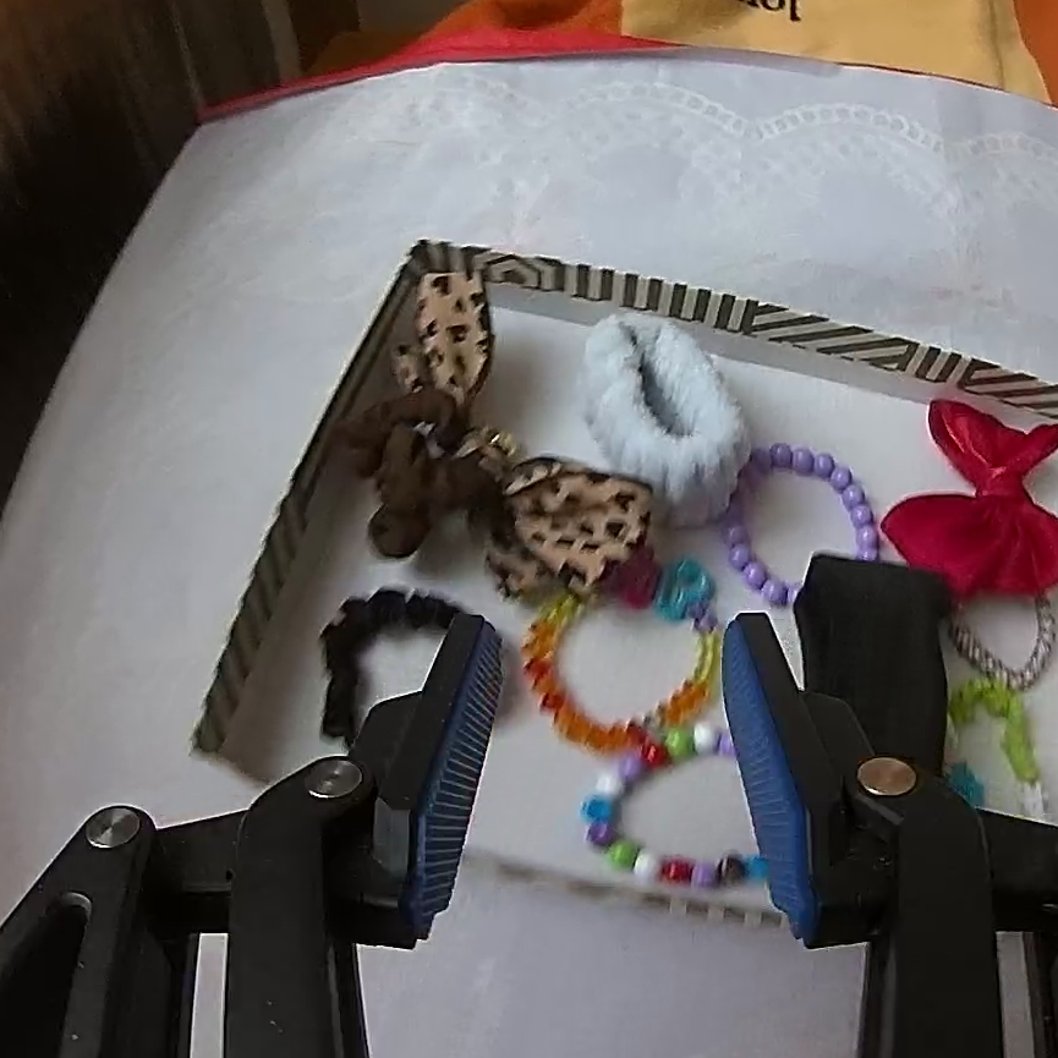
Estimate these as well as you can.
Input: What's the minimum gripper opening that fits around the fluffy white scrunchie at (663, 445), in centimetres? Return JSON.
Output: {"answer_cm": 5}
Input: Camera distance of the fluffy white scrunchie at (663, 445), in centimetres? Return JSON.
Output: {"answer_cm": 25}
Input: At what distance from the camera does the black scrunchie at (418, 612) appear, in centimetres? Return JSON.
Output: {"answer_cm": 25}
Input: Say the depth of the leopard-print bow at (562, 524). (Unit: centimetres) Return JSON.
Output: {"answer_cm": 26}
